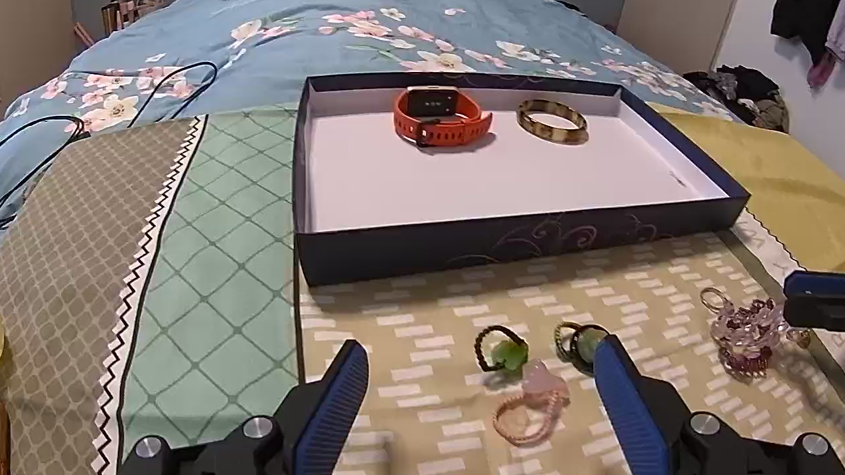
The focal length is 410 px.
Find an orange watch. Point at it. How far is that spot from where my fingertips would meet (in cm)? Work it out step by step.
Where the fingertips would meet: at (479, 345), depth: about 13.1 cm
Orange watch: at (418, 122), depth: about 26.7 cm
Ahead = object depth - fingertip depth = 26.7 - 13.1 = 13.6 cm
Right of the fingertips: about -4.2 cm
Down from the fingertips: about -11.2 cm
Total distance = sqrt(ahead^2 + right^2 + down^2) = sqrt(13.6^2 + (-4.2)^2 + (-11.2)^2) = 18.1 cm
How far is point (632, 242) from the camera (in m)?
0.236
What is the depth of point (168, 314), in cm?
14.5
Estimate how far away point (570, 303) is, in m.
0.196
